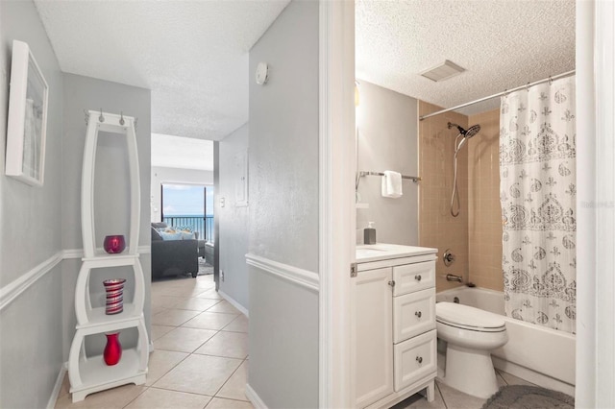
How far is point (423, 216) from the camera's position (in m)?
2.79

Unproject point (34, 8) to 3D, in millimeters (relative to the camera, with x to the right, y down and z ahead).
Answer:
(-1361, -978, 1443)

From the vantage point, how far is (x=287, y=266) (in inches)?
58.1

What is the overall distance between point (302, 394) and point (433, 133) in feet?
8.39

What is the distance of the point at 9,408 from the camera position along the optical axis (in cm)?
116

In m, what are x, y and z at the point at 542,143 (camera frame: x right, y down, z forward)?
(1.73, -0.45, 2.14)

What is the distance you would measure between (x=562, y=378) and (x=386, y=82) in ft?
8.09

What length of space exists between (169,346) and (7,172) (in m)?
2.04

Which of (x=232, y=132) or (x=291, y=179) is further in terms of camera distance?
(x=232, y=132)

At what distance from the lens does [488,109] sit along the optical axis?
3.06 meters

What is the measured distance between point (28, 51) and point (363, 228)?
2062mm

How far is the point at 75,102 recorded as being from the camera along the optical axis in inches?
87.4

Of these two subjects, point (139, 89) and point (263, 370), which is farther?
point (139, 89)

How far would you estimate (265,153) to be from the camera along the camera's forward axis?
1726mm

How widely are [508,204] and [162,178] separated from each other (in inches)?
304

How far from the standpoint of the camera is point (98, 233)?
91.0 inches

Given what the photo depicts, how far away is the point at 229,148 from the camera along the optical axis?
393 centimetres

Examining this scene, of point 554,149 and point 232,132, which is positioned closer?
point 554,149

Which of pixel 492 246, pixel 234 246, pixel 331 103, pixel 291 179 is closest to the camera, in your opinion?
pixel 331 103

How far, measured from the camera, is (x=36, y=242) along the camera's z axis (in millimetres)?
1529

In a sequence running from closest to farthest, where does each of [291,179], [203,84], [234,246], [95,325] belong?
1. [291,179]
2. [95,325]
3. [203,84]
4. [234,246]

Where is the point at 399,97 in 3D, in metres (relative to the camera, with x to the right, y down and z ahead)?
(0.83, -0.97, 2.64)

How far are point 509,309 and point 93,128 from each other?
11.0 feet
